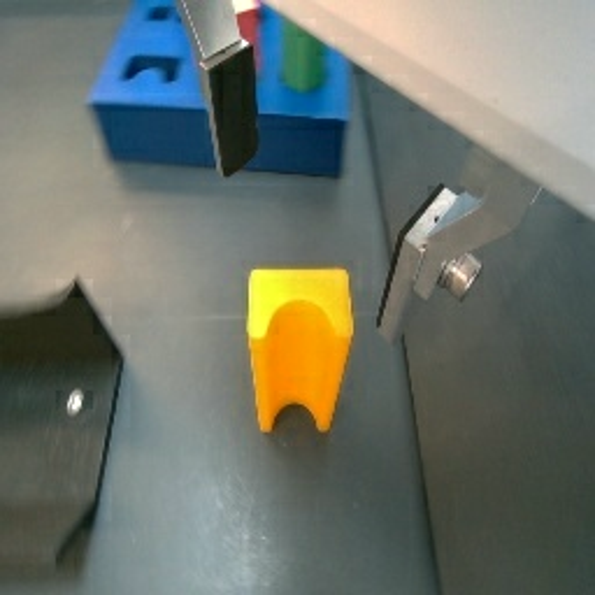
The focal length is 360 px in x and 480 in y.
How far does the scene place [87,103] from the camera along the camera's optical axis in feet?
1.29

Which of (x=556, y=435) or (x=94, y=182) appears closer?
(x=556, y=435)

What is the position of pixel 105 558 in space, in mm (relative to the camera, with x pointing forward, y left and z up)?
(212, 109, -116)

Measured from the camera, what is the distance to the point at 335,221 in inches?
12.83

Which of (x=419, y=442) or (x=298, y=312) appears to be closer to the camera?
(x=298, y=312)

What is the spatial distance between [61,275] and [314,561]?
25.7cm

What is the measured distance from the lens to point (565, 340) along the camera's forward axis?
189mm

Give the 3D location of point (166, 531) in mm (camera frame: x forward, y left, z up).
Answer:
(219, 76, -107)

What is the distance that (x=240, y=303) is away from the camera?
288 millimetres

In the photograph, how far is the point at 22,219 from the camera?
12.67 inches

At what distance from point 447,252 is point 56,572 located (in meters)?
0.25

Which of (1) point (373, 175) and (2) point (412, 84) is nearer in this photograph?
(2) point (412, 84)

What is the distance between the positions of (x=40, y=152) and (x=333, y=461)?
358mm

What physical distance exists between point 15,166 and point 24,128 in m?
0.04

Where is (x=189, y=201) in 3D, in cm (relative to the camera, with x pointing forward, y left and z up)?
(33.5, 9.3, 6.7)

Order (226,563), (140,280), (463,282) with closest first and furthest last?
(463,282), (226,563), (140,280)

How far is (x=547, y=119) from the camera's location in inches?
2.39

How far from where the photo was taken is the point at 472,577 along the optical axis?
7.54 inches

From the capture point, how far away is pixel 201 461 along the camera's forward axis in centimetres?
23.7

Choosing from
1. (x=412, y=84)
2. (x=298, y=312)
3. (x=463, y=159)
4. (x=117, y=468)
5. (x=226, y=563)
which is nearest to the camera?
(x=412, y=84)

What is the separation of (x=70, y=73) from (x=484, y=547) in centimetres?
51.7

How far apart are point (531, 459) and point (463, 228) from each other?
5.62 inches

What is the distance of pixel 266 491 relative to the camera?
0.23m
